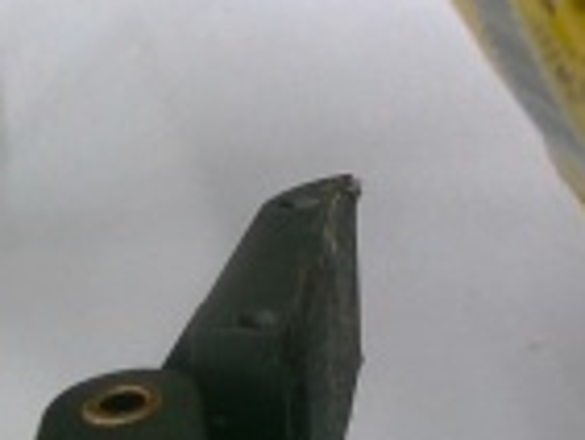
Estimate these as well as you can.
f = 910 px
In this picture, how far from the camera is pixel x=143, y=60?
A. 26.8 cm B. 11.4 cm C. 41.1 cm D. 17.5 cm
A.
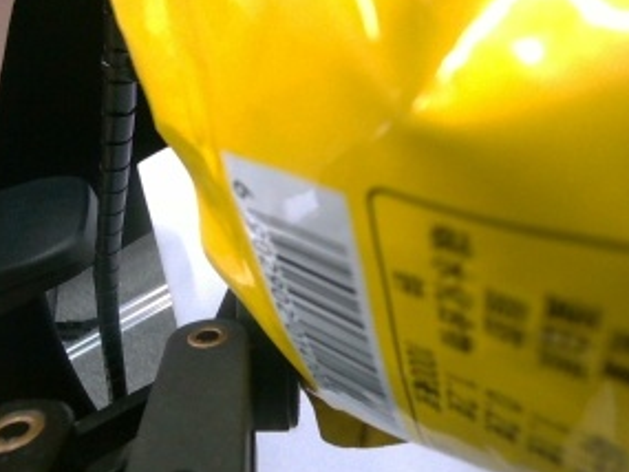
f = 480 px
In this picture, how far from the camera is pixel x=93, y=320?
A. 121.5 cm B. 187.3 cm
A.
